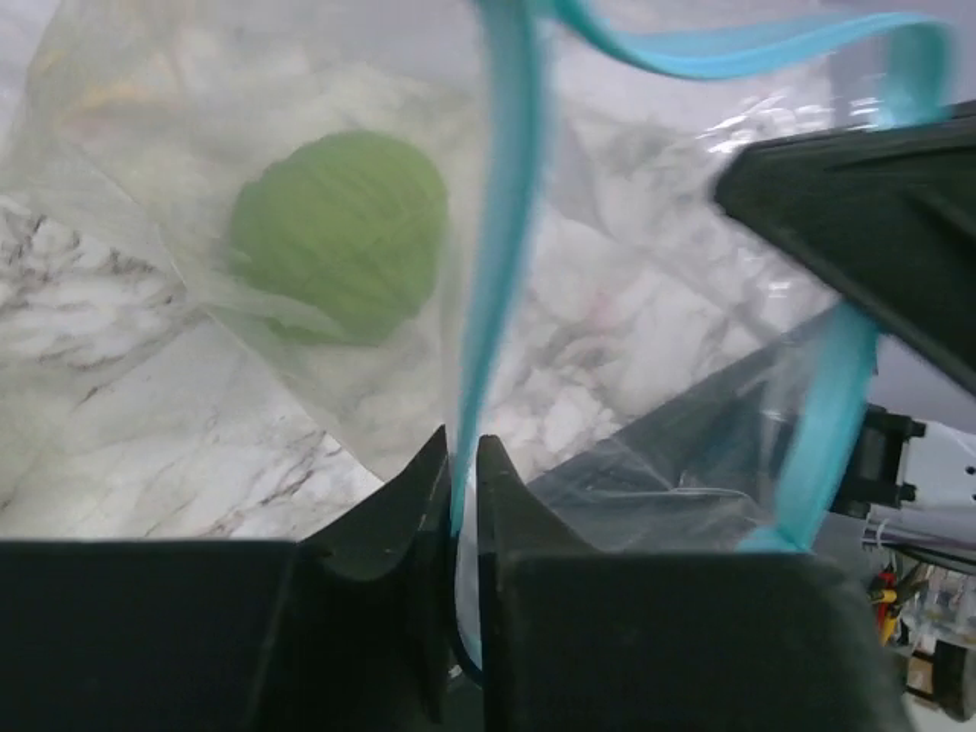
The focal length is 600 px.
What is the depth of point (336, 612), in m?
0.044
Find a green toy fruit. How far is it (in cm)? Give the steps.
Location: (337, 229)
Endpoints: (229, 237), (443, 237)
Apparent size = 443 − 229 = 214 px
Real size ≈ 11.8 cm
Distance from the camera = focal length × real size / apparent size = 600 × 11.8 / 214 = 33.1 cm
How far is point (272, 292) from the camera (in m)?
0.296
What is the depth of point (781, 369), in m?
0.613
